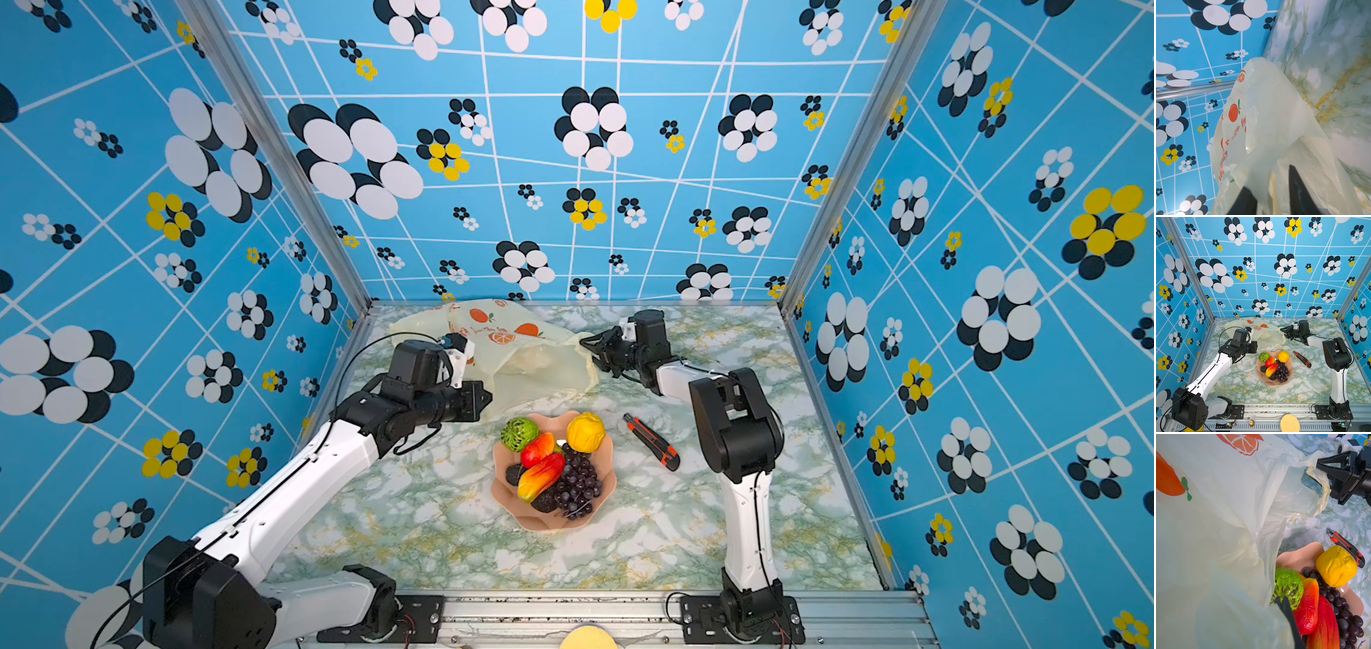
Which one is less deep in the scene, pixel (1323, 611) or pixel (1370, 614)?
Answer:
pixel (1323, 611)
Based on this photo, what's the distance between pixel (1360, 532) and pixel (1370, 494), in cm?
Answer:
23.7
Is pixel (1360, 532) more distant from the camera than 57 cm?
Answer:
no
Depth reading at pixel (1352, 472), in cm?
Answer:
19.5
What distance separates pixel (1280, 587) from the camera, in cm?
Answer:
17.7
Checking: how far is pixel (1352, 472) from pixel (1370, 614), in cm?
Answer:
40.4
At what distance from the camera does pixel (1278, 570) appear, in cm?
Answer:
20.2
Pixel (1370, 494) — depth, in cm?
Answer:
21.5
